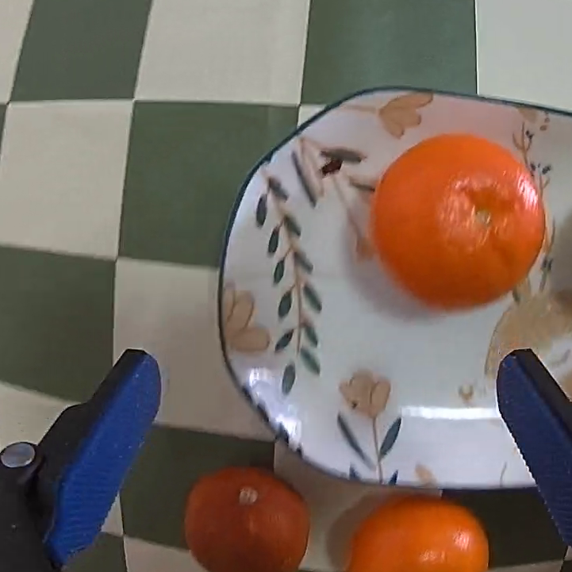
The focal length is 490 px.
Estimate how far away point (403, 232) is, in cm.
15.7
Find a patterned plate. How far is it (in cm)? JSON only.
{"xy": [377, 384], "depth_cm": 19.6}
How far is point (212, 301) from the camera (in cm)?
20.8
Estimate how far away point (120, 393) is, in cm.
9.2
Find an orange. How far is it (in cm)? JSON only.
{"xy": [456, 209], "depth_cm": 15.1}
